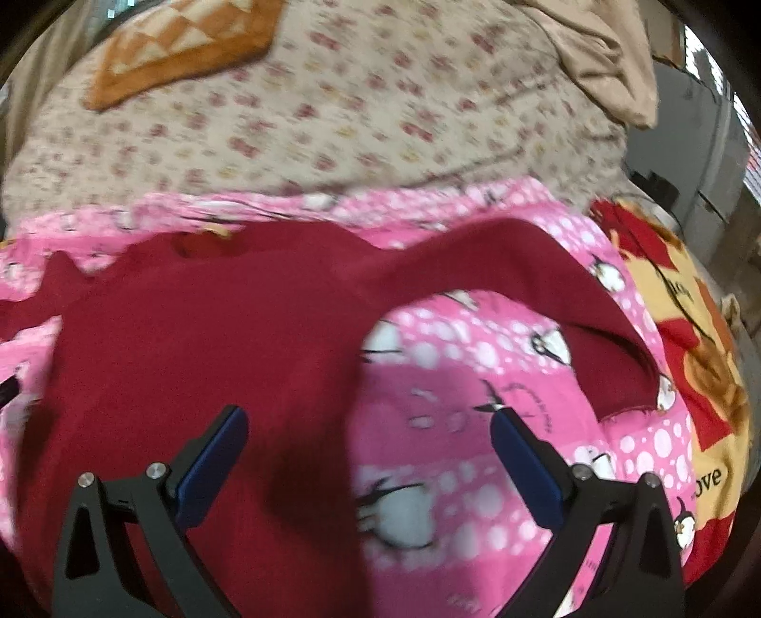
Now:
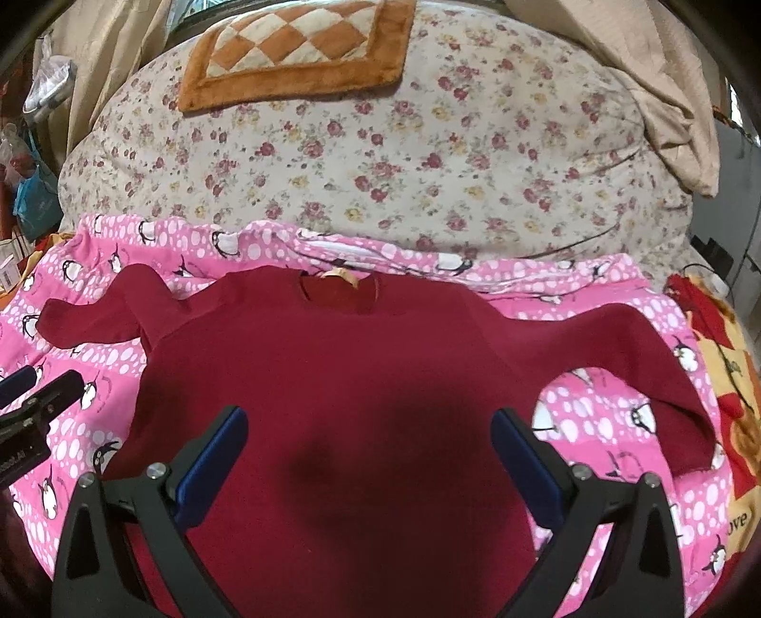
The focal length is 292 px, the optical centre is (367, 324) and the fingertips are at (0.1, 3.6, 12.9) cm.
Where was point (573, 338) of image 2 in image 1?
[445, 258]
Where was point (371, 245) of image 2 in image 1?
[240, 198]
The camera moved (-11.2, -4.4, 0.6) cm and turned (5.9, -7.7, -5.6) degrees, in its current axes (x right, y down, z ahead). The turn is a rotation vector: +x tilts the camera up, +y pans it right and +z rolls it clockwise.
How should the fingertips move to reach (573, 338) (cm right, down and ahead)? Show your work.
In image 1: (445, 258)
Lens distortion: too large to triangulate
Estimated depth ≈ 25.5 cm
Right of the camera ≈ 22.0 cm
Down from the camera ≈ 1.5 cm
From the fingertips = (right, down, depth) - fingertips = (22.0, 1.5, 25.5) - (0.1, 3.6, 12.9) = (21.9, -2.1, 12.6) cm
Would the fingertips close on that exact spot? no
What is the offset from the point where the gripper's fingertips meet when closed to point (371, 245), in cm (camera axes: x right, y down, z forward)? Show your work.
In image 1: (240, 198)
Lens distortion: too large to triangulate
Estimated depth ≈ 36.1 cm
Right of the camera ≈ 0.4 cm
Down from the camera ≈ -10.1 cm
From the fingertips = (right, down, depth) - fingertips = (0.4, -10.1, 36.1) - (0.1, 3.6, 12.9) = (0.3, -13.7, 23.2) cm
Would the fingertips close on that exact spot? no
